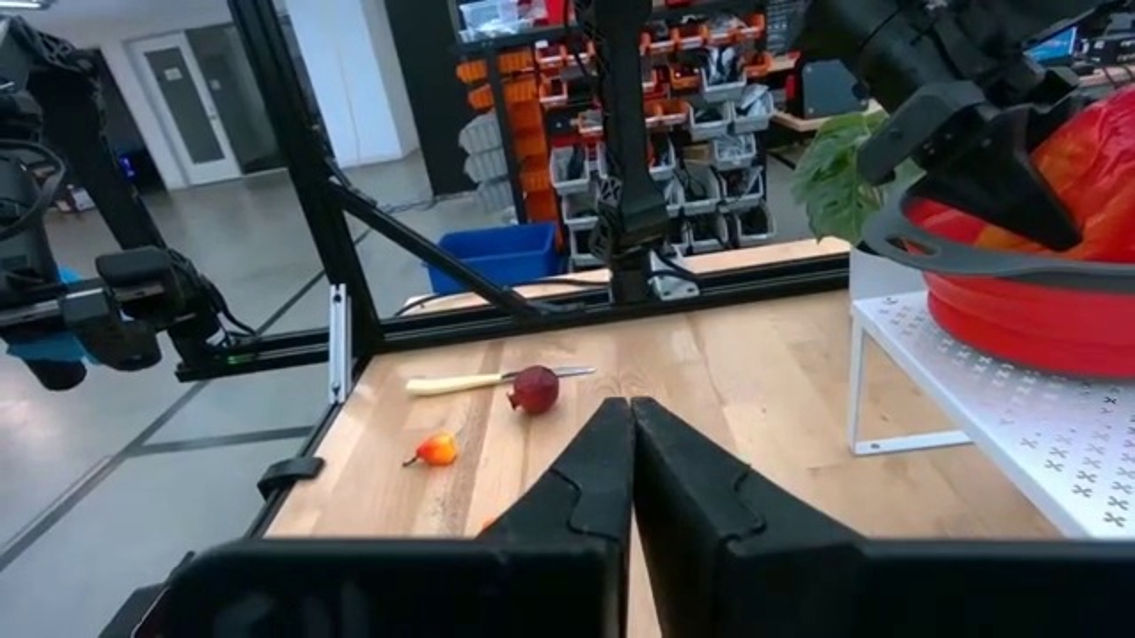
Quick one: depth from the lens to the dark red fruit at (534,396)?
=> 575 millimetres.
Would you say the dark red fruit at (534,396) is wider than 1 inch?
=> Yes.
